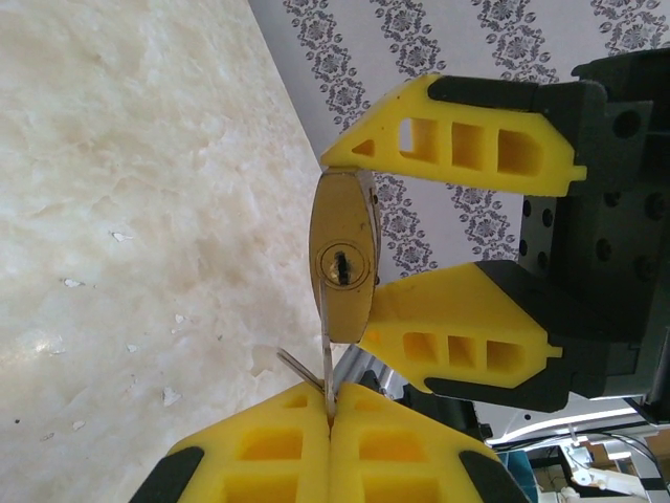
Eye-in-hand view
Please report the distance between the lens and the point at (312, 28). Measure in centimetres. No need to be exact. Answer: 69 centimetres or so.
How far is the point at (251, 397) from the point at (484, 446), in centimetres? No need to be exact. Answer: Best guess: 31 centimetres.
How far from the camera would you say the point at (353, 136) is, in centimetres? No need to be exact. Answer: 11 centimetres from the camera.
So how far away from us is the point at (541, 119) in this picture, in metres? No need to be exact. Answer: I'd estimate 0.09 metres.
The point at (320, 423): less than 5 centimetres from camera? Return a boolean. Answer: False
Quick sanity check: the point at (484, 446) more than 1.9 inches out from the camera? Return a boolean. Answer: True
